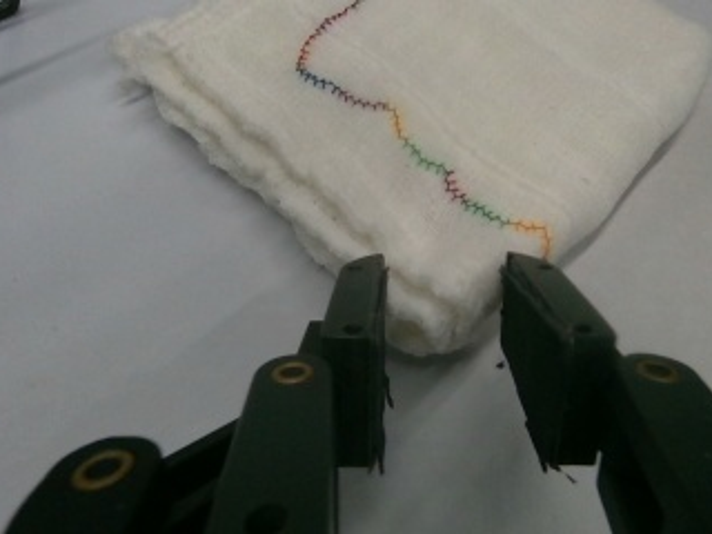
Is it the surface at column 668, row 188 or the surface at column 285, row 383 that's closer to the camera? surface at column 285, row 383
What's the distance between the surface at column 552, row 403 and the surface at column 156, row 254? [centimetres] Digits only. 10.2
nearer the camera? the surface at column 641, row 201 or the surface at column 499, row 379 surface at column 499, row 379
